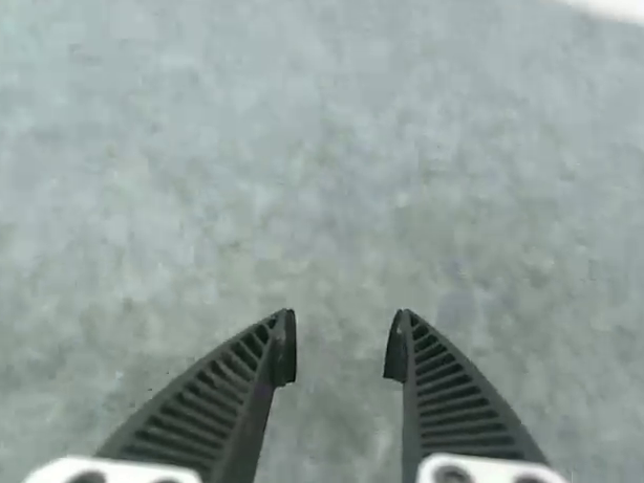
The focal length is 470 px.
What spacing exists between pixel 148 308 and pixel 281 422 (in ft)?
0.224

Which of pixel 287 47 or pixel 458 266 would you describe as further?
pixel 287 47

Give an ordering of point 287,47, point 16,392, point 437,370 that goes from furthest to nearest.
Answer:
point 287,47
point 16,392
point 437,370

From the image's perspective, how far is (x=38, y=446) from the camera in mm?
161

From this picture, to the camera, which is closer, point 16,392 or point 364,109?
point 16,392

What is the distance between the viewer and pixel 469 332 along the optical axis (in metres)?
0.199

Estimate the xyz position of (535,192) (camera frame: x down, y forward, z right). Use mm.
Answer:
(-25, 240, 109)

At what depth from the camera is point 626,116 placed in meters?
0.272

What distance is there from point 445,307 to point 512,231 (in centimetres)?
5.7

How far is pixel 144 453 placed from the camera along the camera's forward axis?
0.081m

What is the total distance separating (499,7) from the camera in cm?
31.2

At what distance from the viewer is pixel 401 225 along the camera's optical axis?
22.2cm

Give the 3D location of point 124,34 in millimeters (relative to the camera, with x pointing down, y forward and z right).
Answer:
(-114, 263, -109)

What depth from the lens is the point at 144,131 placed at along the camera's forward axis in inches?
9.08

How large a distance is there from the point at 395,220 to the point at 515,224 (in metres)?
0.060

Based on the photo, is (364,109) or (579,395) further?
(364,109)

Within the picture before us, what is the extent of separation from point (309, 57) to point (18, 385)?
213 millimetres

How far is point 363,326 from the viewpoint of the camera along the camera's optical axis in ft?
0.637

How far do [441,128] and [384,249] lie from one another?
84 mm

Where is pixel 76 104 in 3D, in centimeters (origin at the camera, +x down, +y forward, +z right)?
(-6.7, 23.4, -12.0)

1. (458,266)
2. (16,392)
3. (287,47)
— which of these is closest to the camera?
(16,392)

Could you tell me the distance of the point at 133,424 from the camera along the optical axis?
0.086 meters

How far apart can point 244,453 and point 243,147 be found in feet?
0.548
